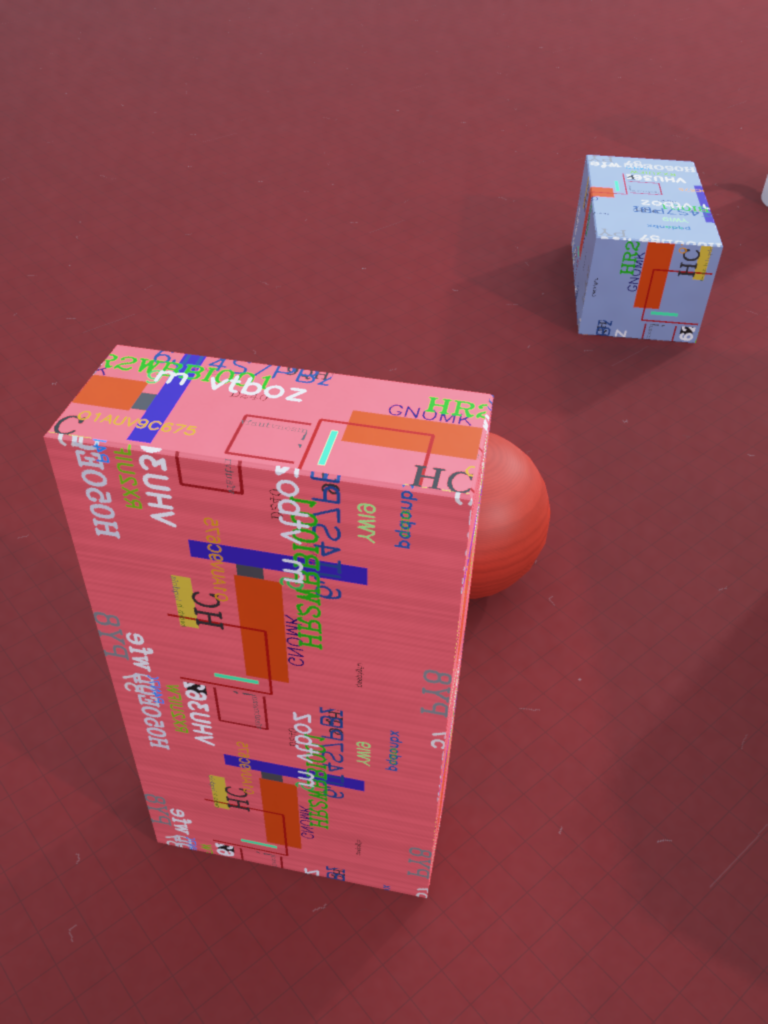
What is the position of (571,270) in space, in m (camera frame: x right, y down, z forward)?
(0.126, -0.162, 0.616)

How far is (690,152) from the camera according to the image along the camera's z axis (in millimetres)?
781

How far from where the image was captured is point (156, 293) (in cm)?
58.0

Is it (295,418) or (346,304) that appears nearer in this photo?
(295,418)

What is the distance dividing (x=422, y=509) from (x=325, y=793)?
11.6 cm

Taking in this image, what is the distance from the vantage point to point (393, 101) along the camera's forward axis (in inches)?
33.91

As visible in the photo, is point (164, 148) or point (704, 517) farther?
point (164, 148)

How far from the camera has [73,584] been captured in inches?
15.43

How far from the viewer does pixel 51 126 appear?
794mm

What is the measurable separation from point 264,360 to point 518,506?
0.746 feet

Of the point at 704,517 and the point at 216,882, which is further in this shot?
the point at 704,517

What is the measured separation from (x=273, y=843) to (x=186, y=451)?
0.506 feet

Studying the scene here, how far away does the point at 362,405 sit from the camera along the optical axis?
0.202m

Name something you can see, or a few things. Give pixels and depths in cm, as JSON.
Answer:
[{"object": "box", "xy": [643, 249], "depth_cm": 51.4}]

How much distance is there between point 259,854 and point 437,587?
145mm

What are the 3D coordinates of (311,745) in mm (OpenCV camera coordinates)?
(-20, 63, 248)

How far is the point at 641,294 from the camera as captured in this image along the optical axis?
1.746 feet

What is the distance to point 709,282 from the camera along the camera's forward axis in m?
0.522
